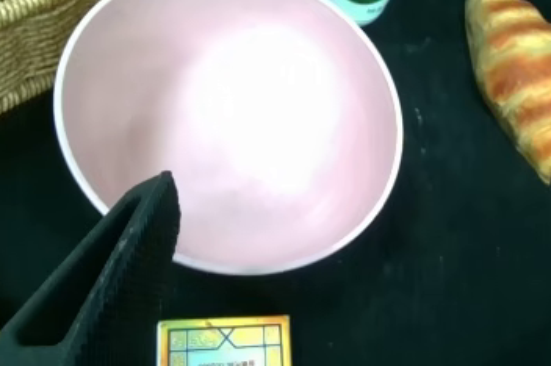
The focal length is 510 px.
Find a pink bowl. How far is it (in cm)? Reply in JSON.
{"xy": [224, 82], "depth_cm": 27.8}
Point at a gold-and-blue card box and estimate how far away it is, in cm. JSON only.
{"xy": [224, 357], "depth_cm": 23.0}
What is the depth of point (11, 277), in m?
0.23
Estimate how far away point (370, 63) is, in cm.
25.0
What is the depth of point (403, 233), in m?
0.30
